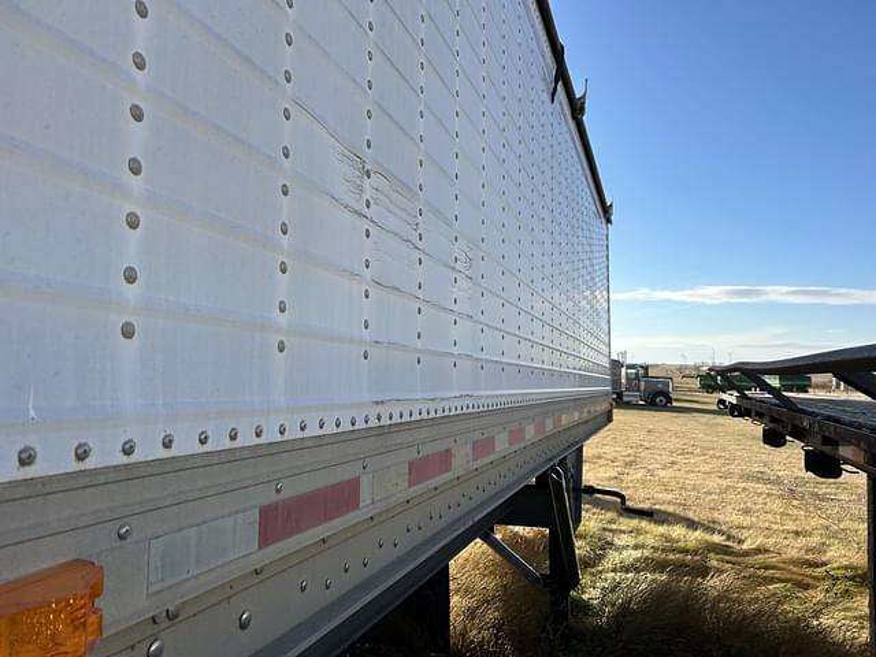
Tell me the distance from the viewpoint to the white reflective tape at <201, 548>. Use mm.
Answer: 1199 millimetres
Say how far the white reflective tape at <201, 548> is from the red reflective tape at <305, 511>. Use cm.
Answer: 14.8 centimetres
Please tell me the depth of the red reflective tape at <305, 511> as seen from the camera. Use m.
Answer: 1.297 metres
